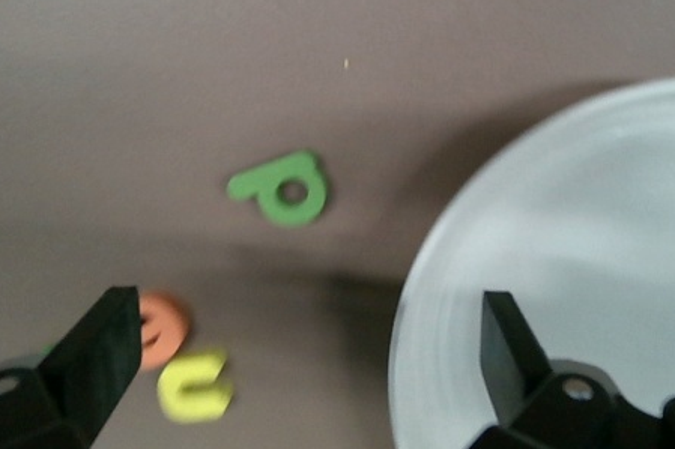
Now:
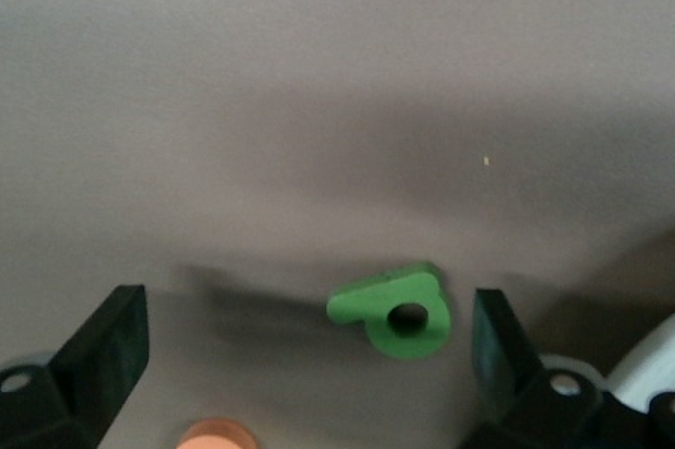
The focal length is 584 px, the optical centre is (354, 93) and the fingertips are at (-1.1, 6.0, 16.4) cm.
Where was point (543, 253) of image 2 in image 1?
[393, 138]
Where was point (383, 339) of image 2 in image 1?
[274, 210]
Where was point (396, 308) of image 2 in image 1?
[281, 183]
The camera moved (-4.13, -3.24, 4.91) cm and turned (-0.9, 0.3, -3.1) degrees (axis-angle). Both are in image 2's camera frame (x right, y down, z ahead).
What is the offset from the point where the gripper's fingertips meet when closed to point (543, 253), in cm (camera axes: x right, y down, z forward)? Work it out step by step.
In image 1: (393, 138)
Lens distortion: small
Corrected for the turn = (393, 138) rotated by (0.9, -0.3, 3.1) degrees = (388, 131)
Parallax in x = 388 - 543 = -155 px
Pixels from centre = 388 - 354 = 34 px
Depth = (focal length * move right - pixels from centre * move ahead) / parallax = (584 * (-4.13) - 34 * 4.91) / (-155) = (-2411.92 - 166.94) / (-155) = -2578.86 / (-155) = 16.6 cm
Right of the camera = (x - centre x) * depth / focal length = (543 - 354) * 16.6 / 584 = 5.4 cm
Down from the camera = (y - centre y) * depth / focal length = (253 - 93) * 16.6 / 584 = 4.5 cm
From the fingertips = (right, down, depth) - fingertips = (5.4, 4.5, 16.6) - (-1.1, 6.0, 16.4) = (6.5, -1.5, 0.2) cm
If I closed now, would that point be between the fingertips? no
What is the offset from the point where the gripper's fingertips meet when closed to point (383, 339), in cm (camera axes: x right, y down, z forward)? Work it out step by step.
In image 1: (274, 210)
Lens distortion: small
Corrected for the turn = (274, 210) rotated by (0.9, -0.3, 3.1) degrees = (265, 196)
Parallax in y = 196 - 339 = -143 px
Pixels from centre = 196 - 93 = 103 px
Depth = (focal length * move down - pixels from centre * move ahead) / parallax = (584 * (-3.24) - 103 * 4.91) / (-143) = (-1892.16 - 505.73) / (-143) = -2397.89 / (-143) = 16.8 cm
Right of the camera = (x - centre x) * depth / focal length = (383 - 354) * 16.8 / 584 = 0.8 cm
Down from the camera = (y - centre y) * depth / focal length = (339 - 93) * 16.8 / 584 = 7.1 cm
From the fingertips = (right, down, depth) - fingertips = (0.8, 7.1, 16.8) - (-1.1, 6.0, 16.4) = (1.9, 1.1, 0.4) cm
If I closed now, would that point be between the fingertips? maybe
